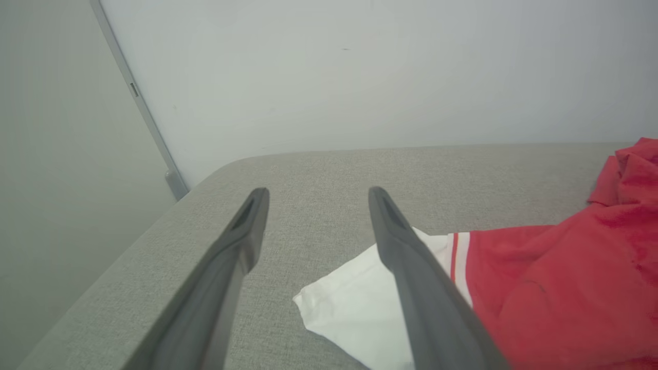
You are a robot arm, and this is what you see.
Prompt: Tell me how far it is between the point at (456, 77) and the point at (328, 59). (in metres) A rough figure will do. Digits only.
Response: 0.29

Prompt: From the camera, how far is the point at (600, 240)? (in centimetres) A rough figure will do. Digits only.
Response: 19

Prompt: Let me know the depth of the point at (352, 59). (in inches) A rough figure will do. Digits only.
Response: 23

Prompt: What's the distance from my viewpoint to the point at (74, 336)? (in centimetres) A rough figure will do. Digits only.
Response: 23

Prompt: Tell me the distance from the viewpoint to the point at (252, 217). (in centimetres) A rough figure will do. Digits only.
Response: 9

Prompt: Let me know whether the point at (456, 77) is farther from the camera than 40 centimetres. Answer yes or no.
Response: yes

